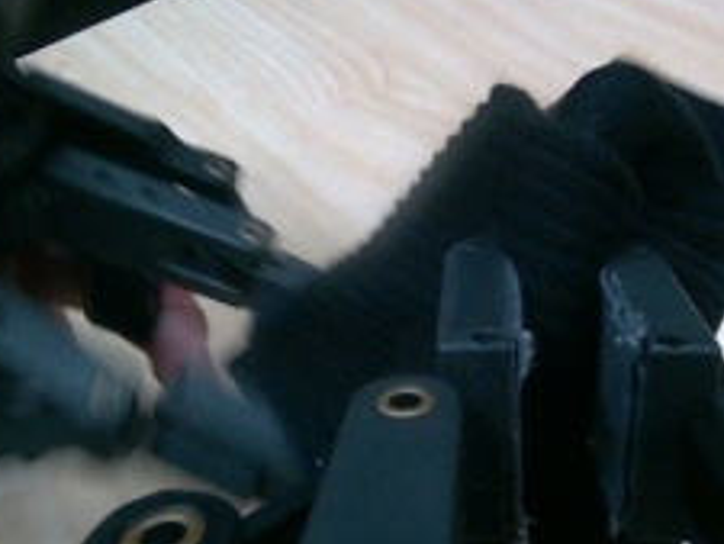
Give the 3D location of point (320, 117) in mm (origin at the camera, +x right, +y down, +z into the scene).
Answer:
(-20, -79, 366)

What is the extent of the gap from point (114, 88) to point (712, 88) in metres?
0.325

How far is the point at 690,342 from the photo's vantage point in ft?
0.224

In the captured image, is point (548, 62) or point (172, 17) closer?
point (548, 62)

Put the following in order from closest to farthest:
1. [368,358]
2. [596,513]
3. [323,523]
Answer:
1. [323,523]
2. [596,513]
3. [368,358]

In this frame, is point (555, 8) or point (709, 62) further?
point (555, 8)

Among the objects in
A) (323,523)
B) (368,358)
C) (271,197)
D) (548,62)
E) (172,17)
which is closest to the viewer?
(323,523)

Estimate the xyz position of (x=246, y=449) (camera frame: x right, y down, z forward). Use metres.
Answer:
(-0.016, 0.026, 0.106)

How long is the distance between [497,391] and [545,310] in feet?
0.067

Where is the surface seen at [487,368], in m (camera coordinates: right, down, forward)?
(0.013, 0.010, 0.072)

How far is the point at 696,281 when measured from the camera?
0.307 feet

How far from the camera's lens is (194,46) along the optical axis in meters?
0.435

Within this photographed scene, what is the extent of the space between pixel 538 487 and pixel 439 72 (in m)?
0.316

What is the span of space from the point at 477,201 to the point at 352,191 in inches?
9.05

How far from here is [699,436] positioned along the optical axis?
6.7 cm

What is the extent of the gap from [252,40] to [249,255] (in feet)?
0.999

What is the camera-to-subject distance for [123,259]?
0.549 ft

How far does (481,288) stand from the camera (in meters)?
0.084

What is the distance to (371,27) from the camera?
414 mm

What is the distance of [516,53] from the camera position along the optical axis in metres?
0.369

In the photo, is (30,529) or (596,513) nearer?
(596,513)

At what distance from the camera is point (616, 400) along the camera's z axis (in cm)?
7.7

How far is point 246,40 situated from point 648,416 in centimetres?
40.3
